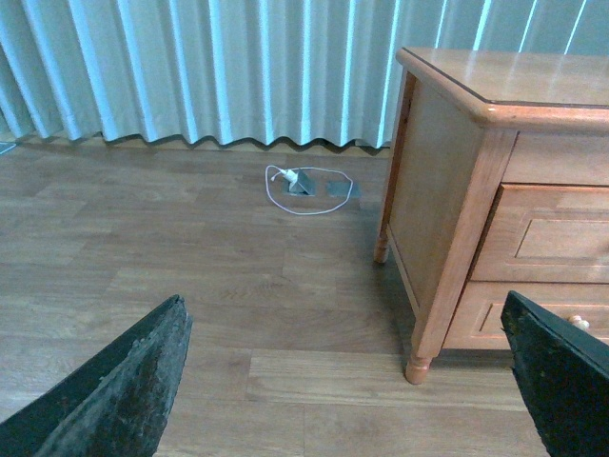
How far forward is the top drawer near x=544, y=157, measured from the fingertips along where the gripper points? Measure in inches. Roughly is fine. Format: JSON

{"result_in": 13}

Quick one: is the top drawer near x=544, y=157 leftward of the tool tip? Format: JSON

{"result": false}

